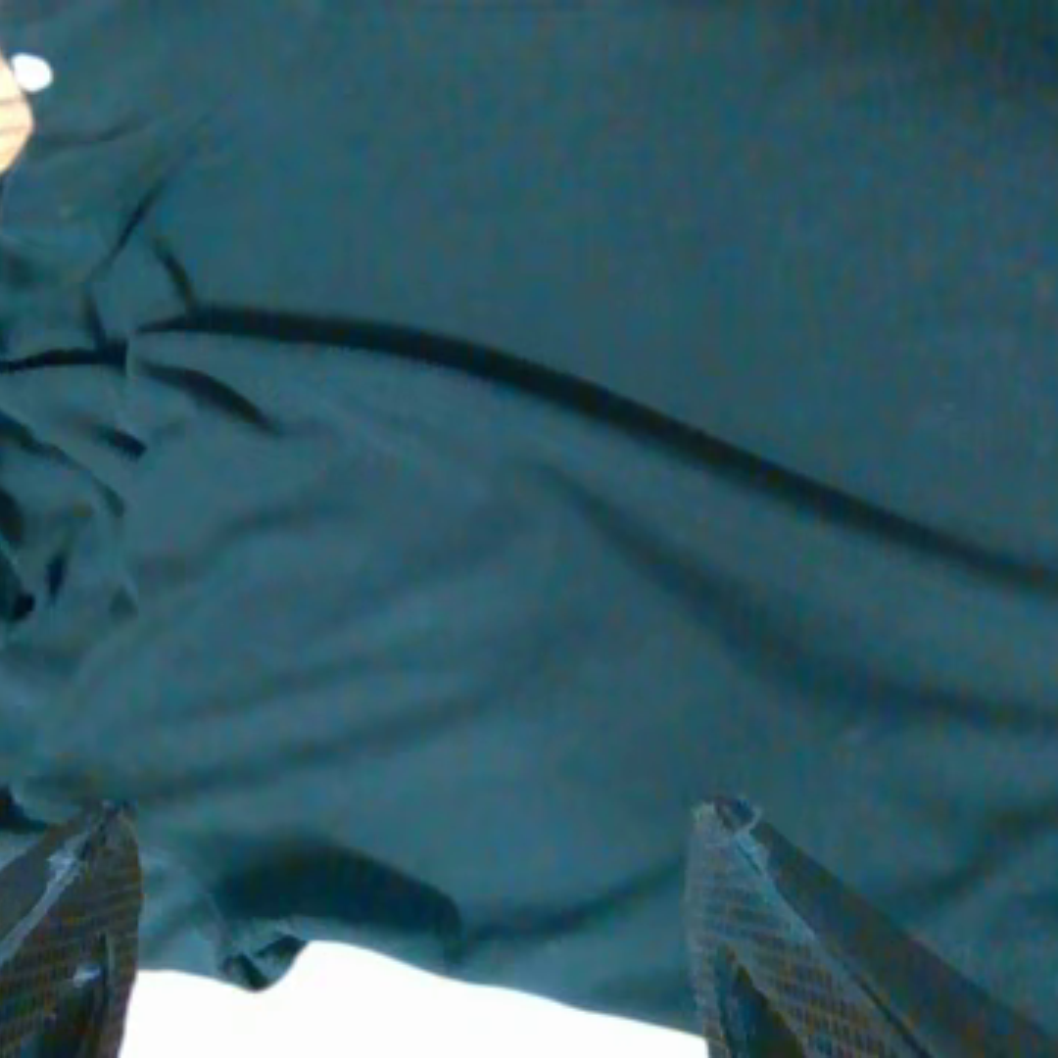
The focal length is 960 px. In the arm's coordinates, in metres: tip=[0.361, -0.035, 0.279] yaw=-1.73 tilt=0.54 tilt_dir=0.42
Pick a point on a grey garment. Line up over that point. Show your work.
Grey garment: pixel (606, 412)
Spot straight below the gripper: (645, 625)
Error right in the image ≈ -0.014 m
Error up in the image ≈ 0.083 m
Image right, in the arm's axes = (cos(yaw), sin(yaw)) = (cos(-1.73), sin(-1.73)) = (-0.159, -0.987)
Image up, in the arm's axes = (-sin(yaw), cos(yaw)) = (0.987, -0.159)
Move = error right · image right + error up · image up = -0.014 · (-0.159, -0.987) + 0.083 · (0.987, -0.159) = (0.084, 0.001) m
New position = tip + move = (0.361, -0.035) + (0.084, 0.001) = (0.445, -0.034) m
Length of the move = √(0.084² + 0.001²) = 0.084 m
Lined up before moving (within 0.02 m)? 0.084 ≥ 0.02, so no
